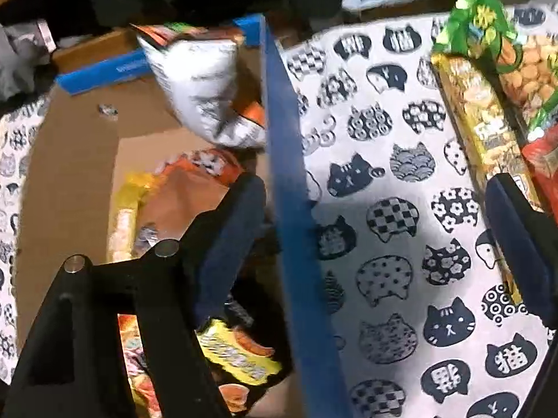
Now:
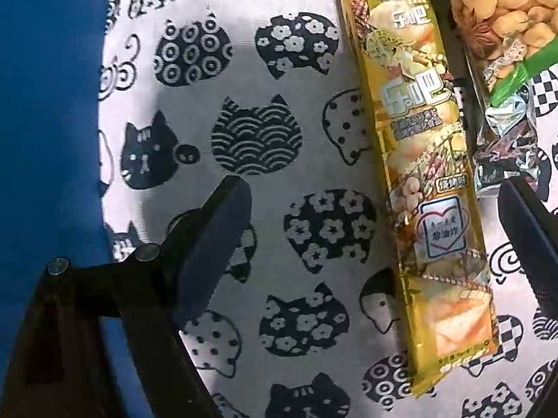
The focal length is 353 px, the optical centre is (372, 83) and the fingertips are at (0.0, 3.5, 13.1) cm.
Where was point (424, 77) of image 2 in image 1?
[494, 122]
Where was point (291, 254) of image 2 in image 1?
[436, 222]
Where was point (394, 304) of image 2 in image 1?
[495, 250]
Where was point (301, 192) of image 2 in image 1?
[438, 190]
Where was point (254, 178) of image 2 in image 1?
[414, 183]
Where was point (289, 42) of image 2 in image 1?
[420, 116]
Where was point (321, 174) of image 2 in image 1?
[447, 180]
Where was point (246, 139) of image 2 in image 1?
[407, 164]
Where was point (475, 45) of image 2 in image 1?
[516, 101]
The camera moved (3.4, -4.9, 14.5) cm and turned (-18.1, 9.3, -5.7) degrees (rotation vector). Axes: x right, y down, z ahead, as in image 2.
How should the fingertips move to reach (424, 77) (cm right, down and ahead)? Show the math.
Same point in image 1: (494, 122)
Lens distortion: too large to triangulate
Depth by eye: about 14.6 cm
Right of the camera = (x - centre x) * depth / focal length = (424 - 372) * 14.6 / 353 = 2.2 cm
Down from the camera = (y - centre y) * depth / focal length = (77 - 83) * 14.6 / 353 = -0.2 cm
From the fingertips = (right, down, depth) - fingertips = (2.2, -0.2, 14.6) - (0.0, 3.5, 13.1) = (2.2, -3.7, 1.5) cm
Between the fingers? no
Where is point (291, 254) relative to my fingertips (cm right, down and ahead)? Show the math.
Same point in image 1: (436, 222)
Lens distortion: large, but it mostly cancels out here
Corrected for the turn = (436, 222) rotated by (18.1, -9.3, 5.7) degrees = (368, 105)
Disparity in y = 105 - 254 = -149 px
Pixels from centre = 105 - 83 = 22 px
Depth = (focal length * move down - pixels from centre * move ahead) / disparity = (353 * (-4.9) - 22 * 14.5) / (-149) = (-1729.7 - 319) / (-149) = -2048.7 / (-149) = 13.7 cm
Right of the camera: about -3.5 cm
Down from the camera: about 7.4 cm
From the fingertips = (right, down, depth) - fingertips = (-3.5, 7.4, 13.7) - (0.0, 3.5, 13.1) = (-3.5, 3.9, 0.6) cm
Between the fingers? no
